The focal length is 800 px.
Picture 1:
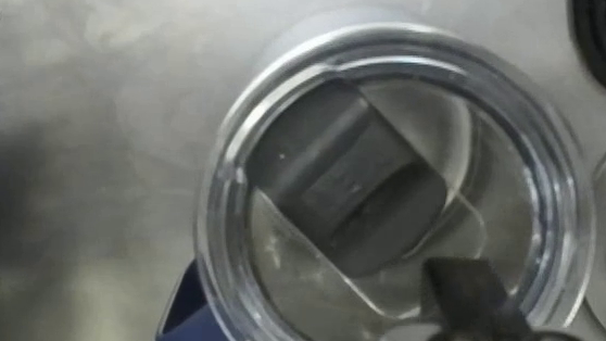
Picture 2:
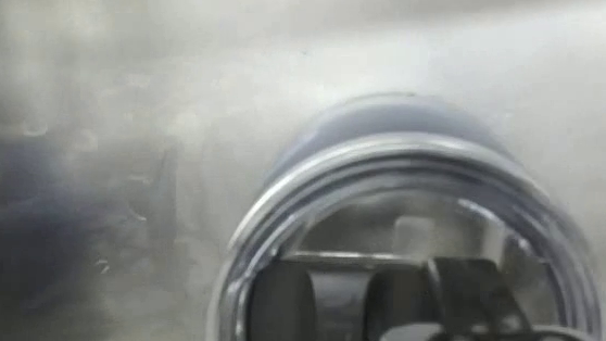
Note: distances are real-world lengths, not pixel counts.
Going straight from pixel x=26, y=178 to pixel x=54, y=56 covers four centimetres.
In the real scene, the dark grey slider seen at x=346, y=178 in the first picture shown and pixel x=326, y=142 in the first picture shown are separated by one centimetre, point to point.
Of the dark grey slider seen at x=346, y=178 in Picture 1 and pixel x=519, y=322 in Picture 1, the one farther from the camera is the dark grey slider seen at x=346, y=178 in Picture 1.
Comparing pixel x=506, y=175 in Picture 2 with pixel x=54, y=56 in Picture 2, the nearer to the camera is pixel x=506, y=175 in Picture 2.
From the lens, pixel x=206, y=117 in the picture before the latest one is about thirty centimetres away.
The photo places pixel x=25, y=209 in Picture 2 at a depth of twenty-eight centimetres.
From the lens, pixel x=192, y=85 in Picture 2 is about twenty-eight centimetres away.
